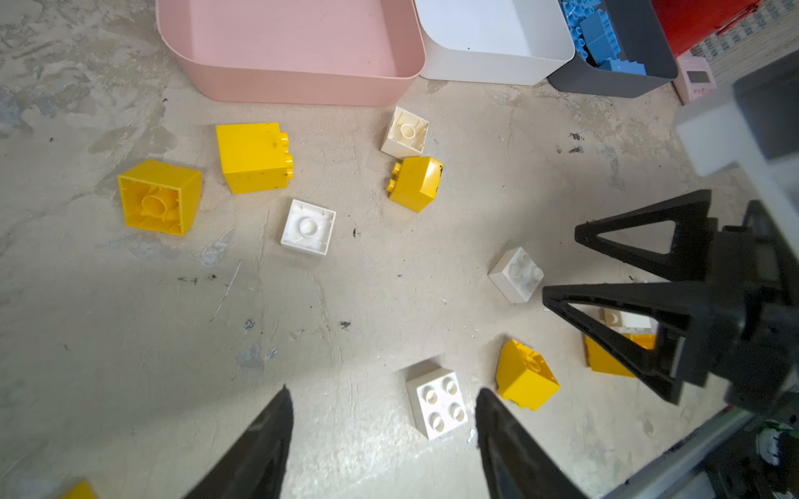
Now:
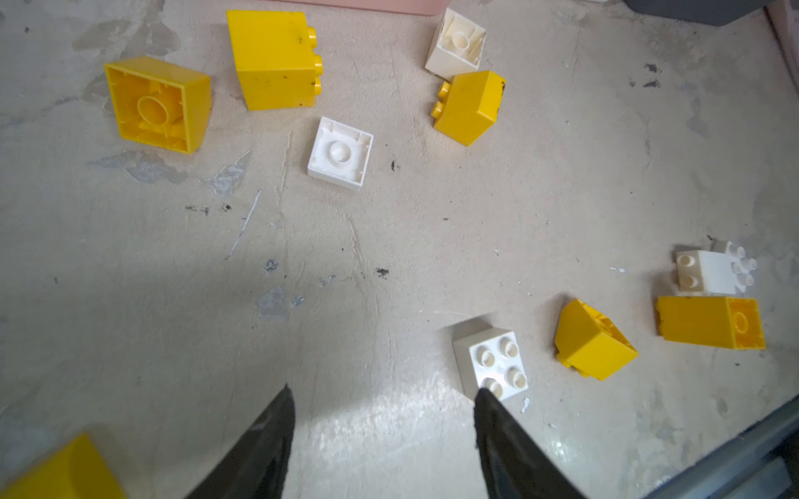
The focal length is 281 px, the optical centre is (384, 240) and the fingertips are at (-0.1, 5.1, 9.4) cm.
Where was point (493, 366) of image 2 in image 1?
[437, 403]
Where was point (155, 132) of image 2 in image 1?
[154, 218]
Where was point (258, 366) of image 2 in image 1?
[236, 412]
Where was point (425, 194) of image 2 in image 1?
[382, 255]
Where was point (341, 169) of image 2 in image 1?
[309, 240]
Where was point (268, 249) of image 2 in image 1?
[247, 310]
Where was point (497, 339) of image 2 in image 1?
[440, 379]
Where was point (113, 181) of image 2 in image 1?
[117, 260]
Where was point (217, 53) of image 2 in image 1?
[207, 149]
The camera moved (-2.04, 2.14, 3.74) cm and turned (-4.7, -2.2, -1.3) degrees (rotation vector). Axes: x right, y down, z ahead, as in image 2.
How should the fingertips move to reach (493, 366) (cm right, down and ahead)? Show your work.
Same point in image 1: (437, 403)
Lens distortion: small
Without the rotation = (437, 403) rotated by (4.7, 2.2, 1.3) degrees = (442, 376)
Disparity in x = 442 - 493 = -51 px
Pixels from centre = 442 - 384 = 58 px
Depth = (focal length * move right - pixels from centre * move ahead) / disparity = (281 * (-2.04) - 58 * 3.74) / (-51) = (-573.24 - 216.92) / (-51) = -790.16 / (-51) = 15.5 cm
Right of the camera: about 6.1 cm
Down from the camera: about 6.5 cm
From the fingertips = (right, down, depth) - fingertips = (6.1, 6.5, 15.5) - (-0.1, 5.1, 9.4) = (6.2, 1.4, 6.1) cm
Between the fingers? no
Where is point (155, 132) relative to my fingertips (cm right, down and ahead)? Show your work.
Same point in image 1: (154, 218)
Lens distortion: small, but non-square pixels can throw off triangulation
Depth by eye: about 14.1 cm
Right of the camera: about -11.5 cm
Down from the camera: about -5.1 cm
From the fingertips = (right, down, depth) - fingertips = (-11.5, -5.1, 14.1) - (-0.1, 5.1, 9.4) = (-11.4, -10.2, 4.7) cm
Between the fingers? no
